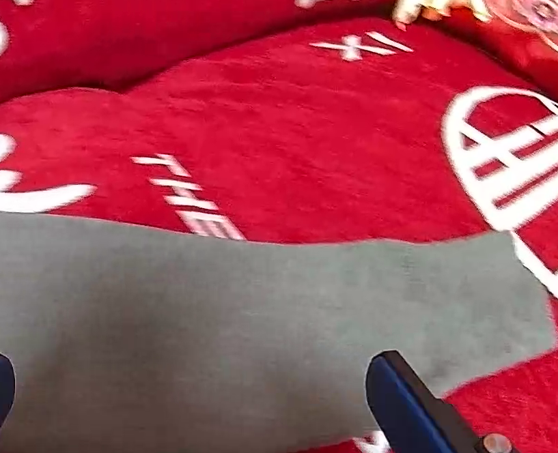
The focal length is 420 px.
### Let me know whether the spot at (423, 114) is farther from the camera than 69 centimeters. (Y/N)
N.

### Which is further off, the spot at (28, 279) or the spot at (498, 206)?
The spot at (498, 206).

### what depth is the spot at (72, 42) at
Use centimeters.
29.7 centimeters.

### Checking: how far is the spot at (28, 279) from the spot at (72, 42) (centimeters)?
22.8 centimeters.

### Length of the straight line joining the spot at (499, 430) and the spot at (385, 16) (centimeters)?
46.7 centimeters.

### How far is the spot at (499, 430) from me, looking through this camera (centimeters)?
15.5 centimeters.

### What's the depth to the spot at (385, 16) (centimeters)?
46.7 centimeters.

